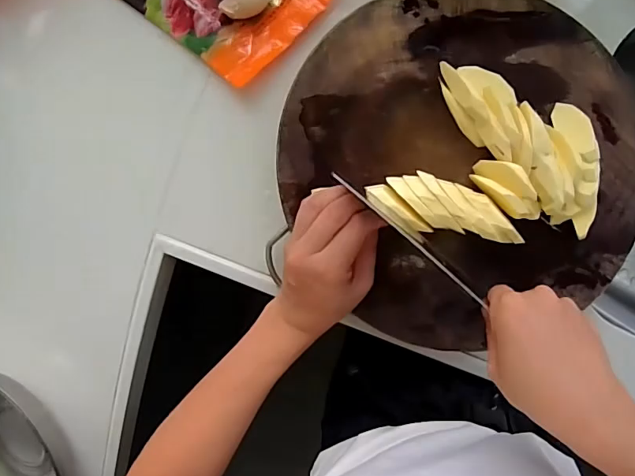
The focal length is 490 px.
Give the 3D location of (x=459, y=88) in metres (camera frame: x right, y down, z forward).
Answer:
(0.114, -0.125, 0.374)

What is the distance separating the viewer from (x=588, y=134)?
364 millimetres

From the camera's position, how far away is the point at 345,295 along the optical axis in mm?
377

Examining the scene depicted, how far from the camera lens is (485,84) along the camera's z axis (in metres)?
0.373

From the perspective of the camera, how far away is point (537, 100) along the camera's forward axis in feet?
1.243

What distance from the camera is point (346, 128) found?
40.3 centimetres

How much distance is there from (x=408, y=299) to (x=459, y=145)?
141 mm

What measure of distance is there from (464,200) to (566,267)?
0.408 ft

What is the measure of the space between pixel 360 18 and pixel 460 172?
0.158 m

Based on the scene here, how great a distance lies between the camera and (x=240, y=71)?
0.429 m

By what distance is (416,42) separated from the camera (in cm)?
38.5

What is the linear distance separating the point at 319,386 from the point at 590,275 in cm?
38.1

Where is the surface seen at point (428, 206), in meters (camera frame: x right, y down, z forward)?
(0.087, -0.026, 0.376)

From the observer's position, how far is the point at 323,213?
1.159 feet

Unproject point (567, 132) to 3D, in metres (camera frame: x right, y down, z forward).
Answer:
(0.209, -0.096, 0.367)

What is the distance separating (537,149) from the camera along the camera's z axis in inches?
14.09
